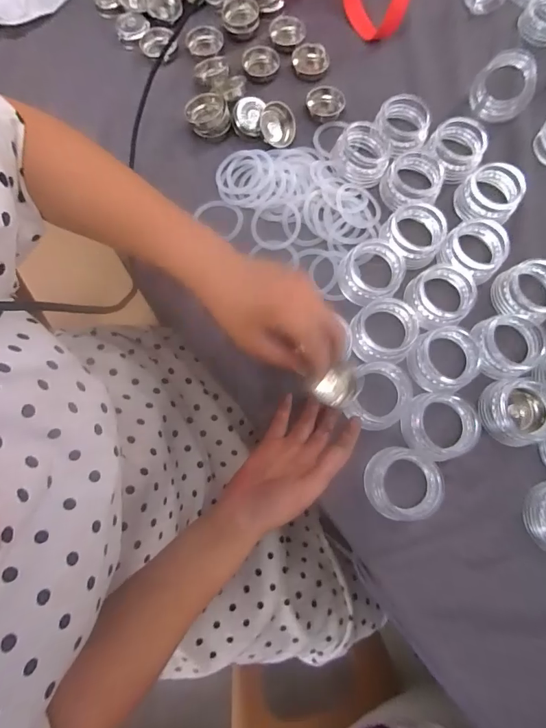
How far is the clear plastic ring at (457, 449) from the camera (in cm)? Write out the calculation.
Endpoints: (401, 427), (481, 427)
Physical span: about 7.6 cm
Span in pixels = 481 - 401 = 80 px
Focal length: about 380 px
Depth = focal length * physical span / span in pixels = 380 * 7.6 / 80 = 36.1 cm
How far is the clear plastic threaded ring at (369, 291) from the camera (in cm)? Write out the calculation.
Endpoints: (338, 271), (405, 271)
Physical span: about 7.0 cm
Span in pixels = 405 - 338 = 67 px
Depth = focal length * physical span / span in pixels = 380 * 7.0 / 67 = 39.7 cm
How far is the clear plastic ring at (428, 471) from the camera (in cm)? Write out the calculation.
Endpoints: (363, 484), (443, 484)
Physical span: about 7.3 cm
Span in pixels = 443 - 363 = 80 px
Depth = focal length * physical span / span in pixels = 380 * 7.3 / 80 = 34.7 cm
